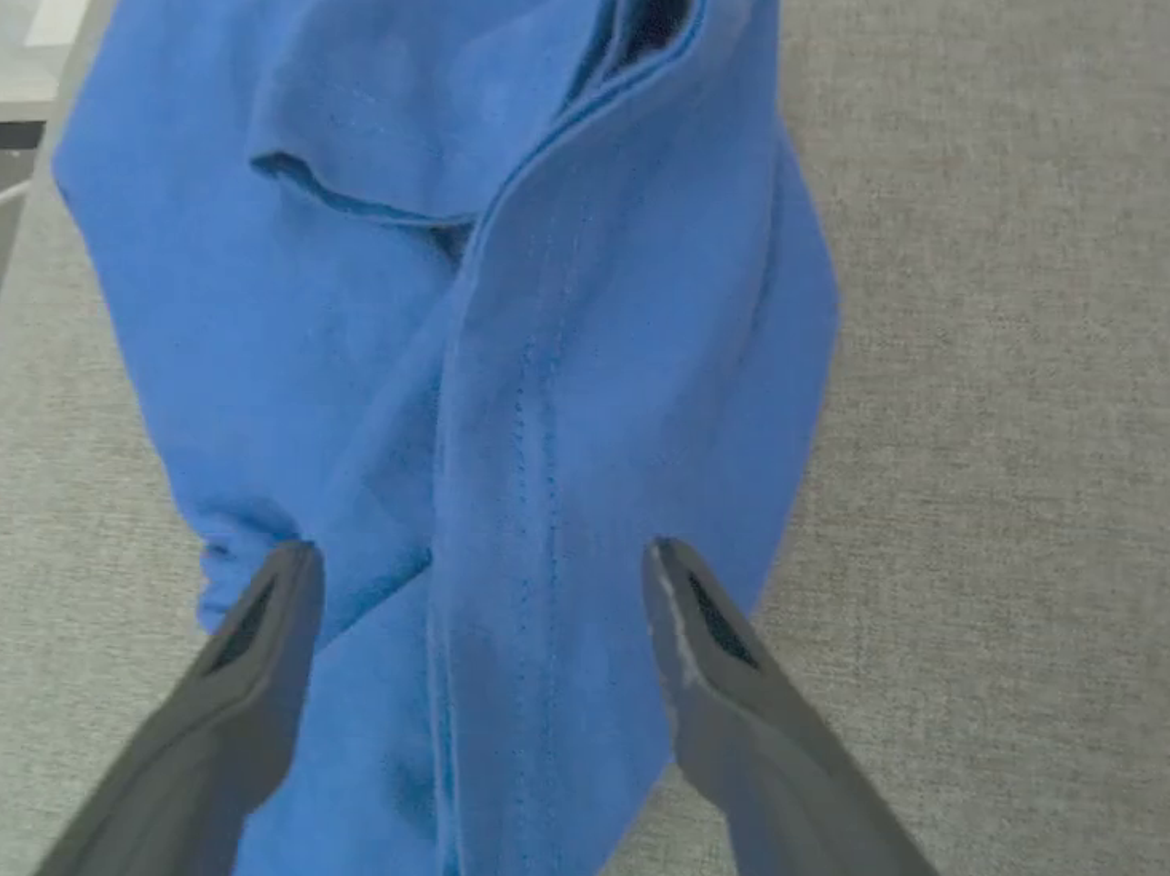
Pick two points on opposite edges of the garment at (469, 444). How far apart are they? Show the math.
Real size ≈ 13.7 cm
Edges: (174, 495), (822, 384)
Size in pixels = √((822 - 174)² + (495 - 384)²) = 657 px
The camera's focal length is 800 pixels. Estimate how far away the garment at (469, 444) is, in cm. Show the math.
Depth = focal length × real size / size in pixels = 800 × 13.7 / 657 = 16.7 cm
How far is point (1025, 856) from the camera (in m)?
0.146
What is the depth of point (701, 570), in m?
0.095
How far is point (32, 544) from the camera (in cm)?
22.7
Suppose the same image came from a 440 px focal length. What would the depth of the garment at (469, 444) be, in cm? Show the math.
Depth = focal length × real size / size in pixels = 440 × 13.7 / 657 = 9.2 cm
